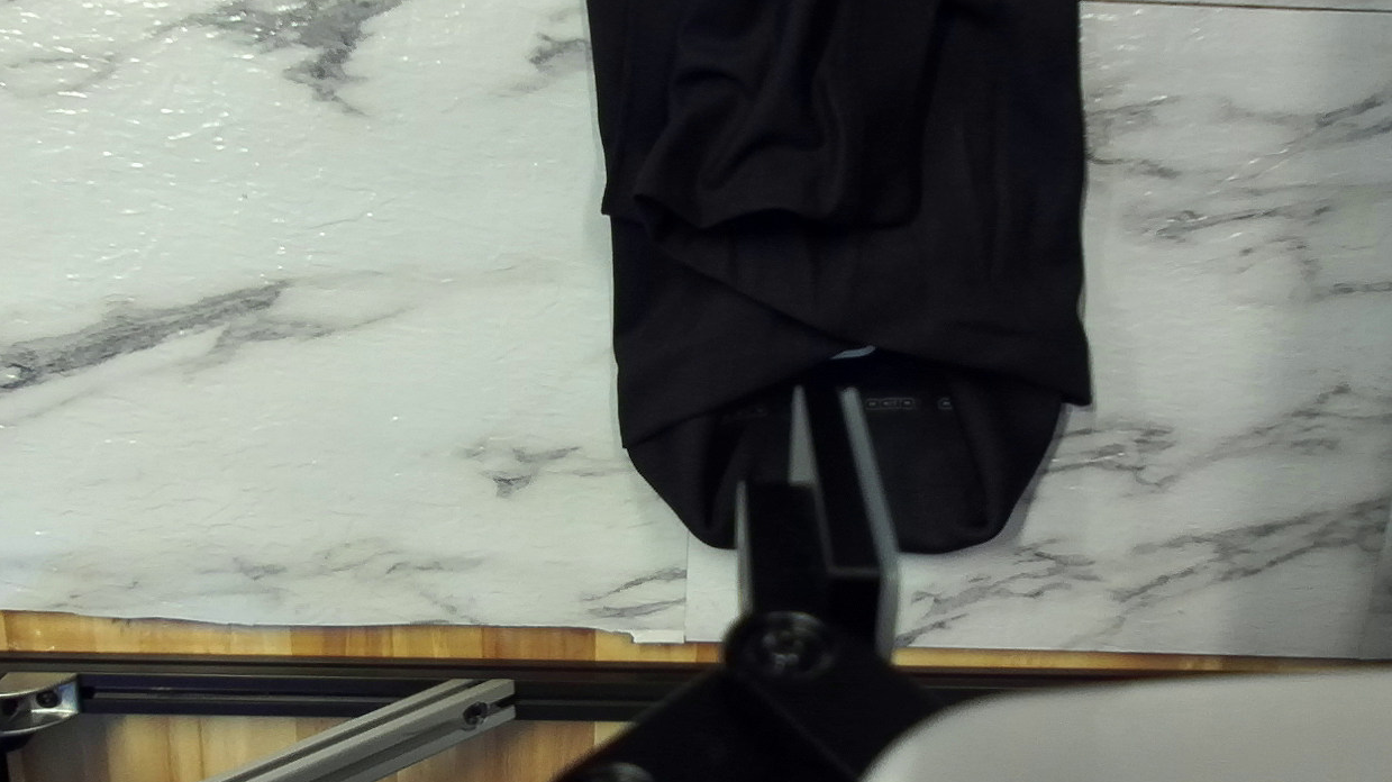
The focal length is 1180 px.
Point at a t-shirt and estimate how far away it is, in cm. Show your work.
Pixel: (853, 283)
Opposite edges: (607, 184), (1085, 162)
Apparent size = √((1085 - 607)² + (184 - 162)²) = 479 px
Real size ≈ 18.7 cm
Distance = focal length × real size / apparent size = 1180 × 18.7 / 479 = 46.1 cm
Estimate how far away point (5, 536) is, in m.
0.506
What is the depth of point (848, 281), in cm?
44.8
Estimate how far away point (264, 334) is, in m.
0.485
